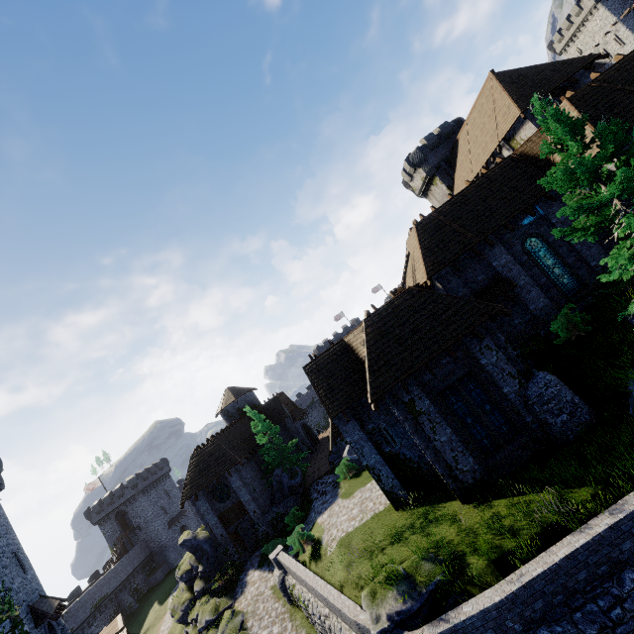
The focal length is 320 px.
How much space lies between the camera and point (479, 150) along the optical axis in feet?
101

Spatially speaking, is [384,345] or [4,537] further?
[4,537]

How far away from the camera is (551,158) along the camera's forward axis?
1761 cm

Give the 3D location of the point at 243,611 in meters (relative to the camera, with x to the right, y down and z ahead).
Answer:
(-5.34, 21.32, 22.94)

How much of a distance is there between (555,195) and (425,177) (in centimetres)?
2568

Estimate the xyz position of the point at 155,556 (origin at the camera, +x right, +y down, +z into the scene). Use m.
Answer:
(-28.95, 42.76, 56.66)

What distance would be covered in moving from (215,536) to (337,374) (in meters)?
23.1

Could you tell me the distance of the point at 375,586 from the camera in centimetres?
1166

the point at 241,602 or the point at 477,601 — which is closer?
the point at 477,601

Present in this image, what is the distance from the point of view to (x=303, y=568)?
1794cm

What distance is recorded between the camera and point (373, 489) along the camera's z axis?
20828 millimetres

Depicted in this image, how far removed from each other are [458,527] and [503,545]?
7.51 feet

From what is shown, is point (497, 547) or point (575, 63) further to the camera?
point (575, 63)

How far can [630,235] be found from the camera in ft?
53.0

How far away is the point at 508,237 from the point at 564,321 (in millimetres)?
5265

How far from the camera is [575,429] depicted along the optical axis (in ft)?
42.4

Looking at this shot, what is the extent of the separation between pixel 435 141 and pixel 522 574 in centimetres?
4205

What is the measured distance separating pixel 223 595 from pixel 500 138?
44126mm

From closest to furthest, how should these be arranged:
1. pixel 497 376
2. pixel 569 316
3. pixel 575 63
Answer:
1. pixel 497 376
2. pixel 569 316
3. pixel 575 63

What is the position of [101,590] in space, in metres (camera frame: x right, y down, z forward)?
(-31.46, 39.99, 46.28)

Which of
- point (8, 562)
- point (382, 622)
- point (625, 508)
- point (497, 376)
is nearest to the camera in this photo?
point (625, 508)

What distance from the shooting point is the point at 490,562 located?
417 inches

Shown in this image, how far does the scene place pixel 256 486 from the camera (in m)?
30.0
